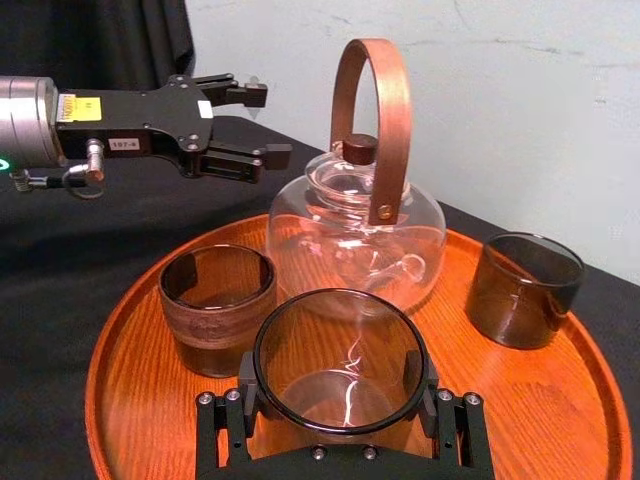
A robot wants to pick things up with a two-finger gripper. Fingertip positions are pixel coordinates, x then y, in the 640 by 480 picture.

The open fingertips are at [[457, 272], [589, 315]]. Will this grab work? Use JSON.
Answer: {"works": true}

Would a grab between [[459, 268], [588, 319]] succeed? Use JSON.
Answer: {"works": true}

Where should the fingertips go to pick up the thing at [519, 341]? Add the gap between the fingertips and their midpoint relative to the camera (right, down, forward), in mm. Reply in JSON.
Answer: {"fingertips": [[461, 269], [587, 312]], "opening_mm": 87, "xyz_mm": [144, 32, 285]}

